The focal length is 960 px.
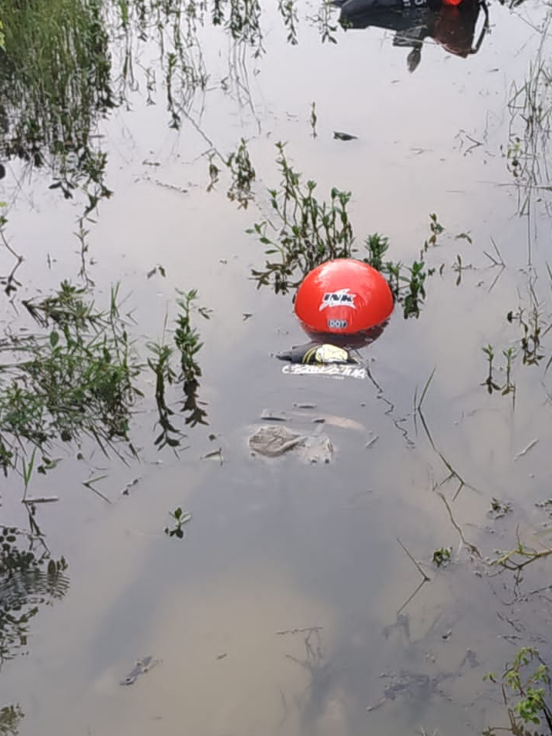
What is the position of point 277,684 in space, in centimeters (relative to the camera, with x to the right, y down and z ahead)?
(1, 112, 341)

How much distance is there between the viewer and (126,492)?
13.8 ft

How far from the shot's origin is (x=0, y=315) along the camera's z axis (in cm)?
513

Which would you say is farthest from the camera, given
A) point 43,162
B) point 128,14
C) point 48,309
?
point 128,14

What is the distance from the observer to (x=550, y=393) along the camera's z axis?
177 inches

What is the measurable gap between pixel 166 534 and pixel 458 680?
1.34 metres

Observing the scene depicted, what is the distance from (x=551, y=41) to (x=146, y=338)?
4.32m

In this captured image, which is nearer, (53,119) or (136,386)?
(136,386)

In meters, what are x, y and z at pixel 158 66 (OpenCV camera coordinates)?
(-0.86, -2.22, 7.18)

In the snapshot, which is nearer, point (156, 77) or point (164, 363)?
point (164, 363)

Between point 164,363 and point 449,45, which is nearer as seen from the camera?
point 164,363

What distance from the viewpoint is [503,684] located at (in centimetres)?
332

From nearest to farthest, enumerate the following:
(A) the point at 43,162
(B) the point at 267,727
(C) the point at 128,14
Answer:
1. (B) the point at 267,727
2. (A) the point at 43,162
3. (C) the point at 128,14

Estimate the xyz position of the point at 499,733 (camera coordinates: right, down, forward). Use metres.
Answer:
(0.75, 1.22, 3.19)

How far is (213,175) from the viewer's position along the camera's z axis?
6133 millimetres

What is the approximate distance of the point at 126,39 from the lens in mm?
7406

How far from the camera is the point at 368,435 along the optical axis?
440cm

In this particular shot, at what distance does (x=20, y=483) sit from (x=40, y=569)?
49 cm

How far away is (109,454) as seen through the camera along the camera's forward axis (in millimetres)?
4399

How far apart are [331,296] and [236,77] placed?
295 cm

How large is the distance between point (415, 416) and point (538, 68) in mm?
3655

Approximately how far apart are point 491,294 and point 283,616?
90.0 inches

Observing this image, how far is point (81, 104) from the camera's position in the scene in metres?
6.69
